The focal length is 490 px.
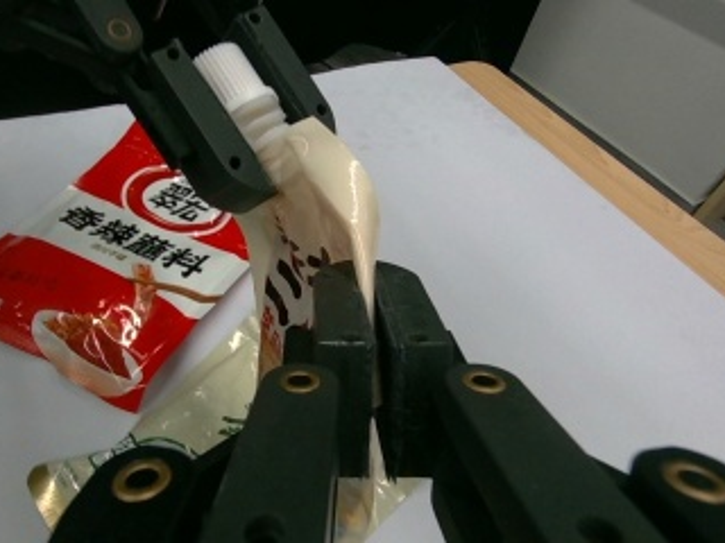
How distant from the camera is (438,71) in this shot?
1.771ft

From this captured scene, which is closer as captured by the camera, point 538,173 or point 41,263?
point 41,263

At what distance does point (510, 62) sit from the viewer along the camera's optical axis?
5.507ft

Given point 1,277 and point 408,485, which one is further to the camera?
point 1,277

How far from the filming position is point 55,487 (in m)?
0.21

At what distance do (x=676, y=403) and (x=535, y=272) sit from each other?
0.11 meters

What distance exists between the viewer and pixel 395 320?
0.271ft

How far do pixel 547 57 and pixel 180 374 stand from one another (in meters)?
1.67

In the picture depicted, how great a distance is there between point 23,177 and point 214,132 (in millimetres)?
329

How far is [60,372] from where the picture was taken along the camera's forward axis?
255mm

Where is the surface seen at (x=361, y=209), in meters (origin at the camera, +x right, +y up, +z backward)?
(0.000, 0.011, -0.091)

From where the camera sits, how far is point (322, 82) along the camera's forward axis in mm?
494

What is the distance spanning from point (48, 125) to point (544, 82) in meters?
1.58

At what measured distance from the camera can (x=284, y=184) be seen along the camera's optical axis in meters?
0.11

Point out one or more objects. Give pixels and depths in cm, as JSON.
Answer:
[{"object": "cap", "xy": [229, 75], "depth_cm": 11.3}, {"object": "pouch", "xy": [338, 184], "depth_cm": 9.2}]

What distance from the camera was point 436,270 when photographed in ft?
1.14

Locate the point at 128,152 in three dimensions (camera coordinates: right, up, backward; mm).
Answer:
(-185, 94, -371)

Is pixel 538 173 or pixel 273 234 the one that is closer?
pixel 273 234
